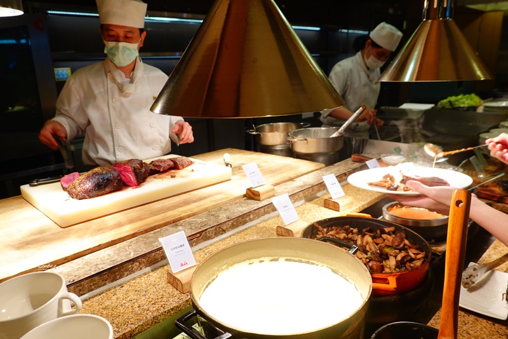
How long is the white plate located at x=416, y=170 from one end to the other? 29.8 cm.
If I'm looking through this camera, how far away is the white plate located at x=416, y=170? 119.7 cm.
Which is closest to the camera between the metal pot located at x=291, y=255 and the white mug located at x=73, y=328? The white mug.
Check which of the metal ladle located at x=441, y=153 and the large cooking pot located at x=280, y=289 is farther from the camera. The metal ladle.
